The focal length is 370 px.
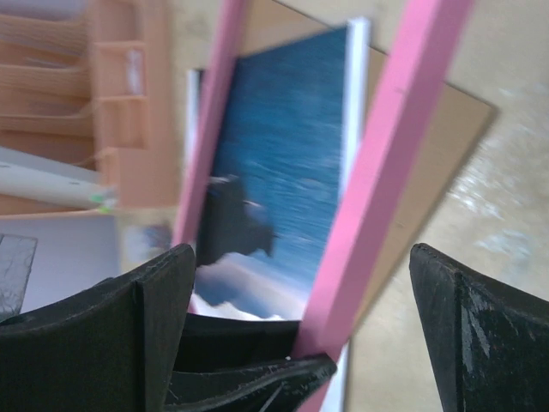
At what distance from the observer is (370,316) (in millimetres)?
301

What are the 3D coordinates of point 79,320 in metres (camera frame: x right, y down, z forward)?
(-0.039, 0.023, 0.078)

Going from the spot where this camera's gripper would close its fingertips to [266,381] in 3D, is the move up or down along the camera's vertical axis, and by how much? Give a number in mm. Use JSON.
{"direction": "down", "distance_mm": 65}

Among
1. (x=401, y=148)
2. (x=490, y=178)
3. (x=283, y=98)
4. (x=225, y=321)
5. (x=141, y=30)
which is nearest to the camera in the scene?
(x=401, y=148)

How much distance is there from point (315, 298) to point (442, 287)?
10.4cm

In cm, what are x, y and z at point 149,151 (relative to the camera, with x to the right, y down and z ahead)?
(-17.8, -7.8, 55.4)

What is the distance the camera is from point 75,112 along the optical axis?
78.0cm

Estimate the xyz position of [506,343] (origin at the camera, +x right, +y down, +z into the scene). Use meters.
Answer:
(0.049, 0.029, 0.074)

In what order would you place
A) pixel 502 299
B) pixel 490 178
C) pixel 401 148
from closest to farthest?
pixel 502 299 < pixel 401 148 < pixel 490 178

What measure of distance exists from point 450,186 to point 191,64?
16.03 inches

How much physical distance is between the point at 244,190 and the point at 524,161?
0.935ft

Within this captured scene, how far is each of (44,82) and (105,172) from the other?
0.290m

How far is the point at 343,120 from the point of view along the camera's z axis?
1.026 ft

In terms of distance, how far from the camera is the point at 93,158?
79.3 cm

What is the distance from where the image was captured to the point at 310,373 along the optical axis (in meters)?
0.187

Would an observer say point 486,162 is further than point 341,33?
No

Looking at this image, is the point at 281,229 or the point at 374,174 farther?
the point at 281,229

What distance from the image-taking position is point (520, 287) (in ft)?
0.700

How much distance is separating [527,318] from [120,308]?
91mm

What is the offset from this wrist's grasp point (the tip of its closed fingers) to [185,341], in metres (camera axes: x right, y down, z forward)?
(-0.054, 0.048, 0.036)

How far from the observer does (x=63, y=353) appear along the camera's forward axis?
0.072 meters

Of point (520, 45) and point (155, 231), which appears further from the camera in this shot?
point (155, 231)

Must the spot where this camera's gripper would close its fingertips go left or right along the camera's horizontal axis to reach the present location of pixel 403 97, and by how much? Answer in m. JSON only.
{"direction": "right", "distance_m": 0.049}

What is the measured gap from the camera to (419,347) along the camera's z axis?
267mm

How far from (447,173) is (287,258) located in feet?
0.595

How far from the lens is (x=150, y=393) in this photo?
109 mm

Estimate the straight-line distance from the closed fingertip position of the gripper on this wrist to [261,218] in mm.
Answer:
257
